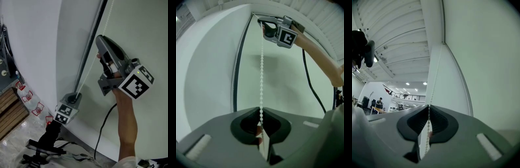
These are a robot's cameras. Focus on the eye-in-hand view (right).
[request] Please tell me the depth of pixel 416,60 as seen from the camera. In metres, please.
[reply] Looks like 1.26 m.
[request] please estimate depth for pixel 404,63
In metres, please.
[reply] Roughly 1.30 m from the viewpoint.
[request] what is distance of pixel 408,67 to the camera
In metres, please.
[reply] I'd say 1.46 m.
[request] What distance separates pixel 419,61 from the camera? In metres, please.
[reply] Around 1.30 m.
